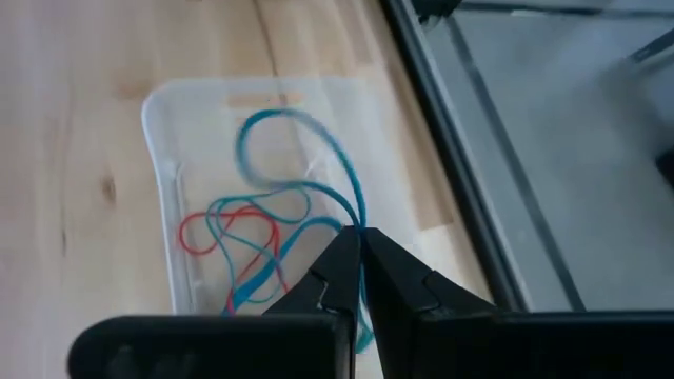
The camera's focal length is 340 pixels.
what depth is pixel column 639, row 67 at Pixel column 639, row 67 sits about 225.1 centimeters away.
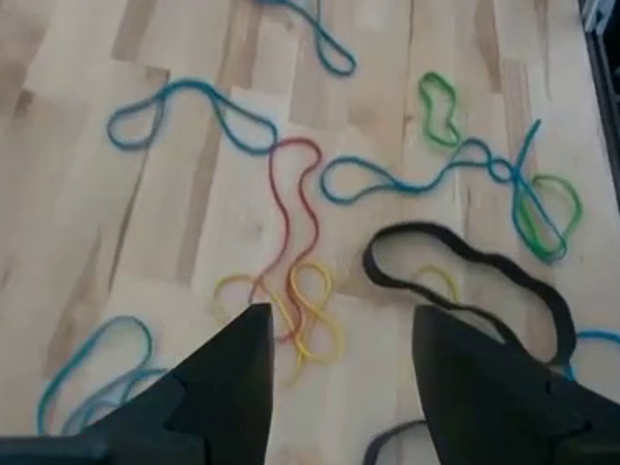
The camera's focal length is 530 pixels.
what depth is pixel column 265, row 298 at Pixel column 265, row 298 sits about 32.1 centimeters away.
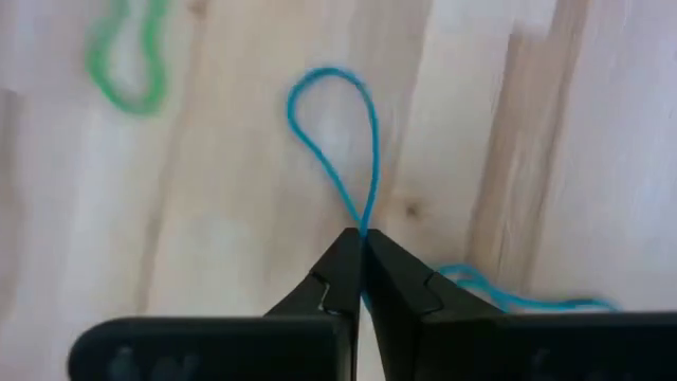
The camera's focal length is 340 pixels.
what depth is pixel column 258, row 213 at Pixel column 258, row 213 sits about 13.8 centimeters away.
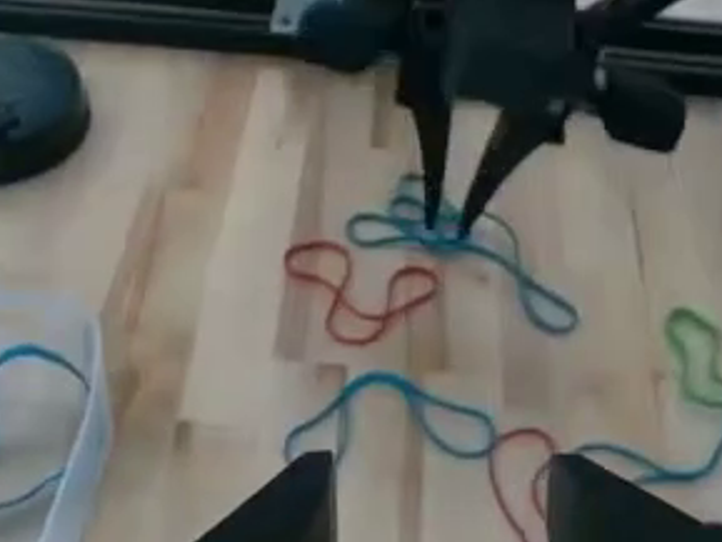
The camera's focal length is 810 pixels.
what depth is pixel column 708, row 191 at Pixel column 708, row 191 sits about 56.3 centimeters away.
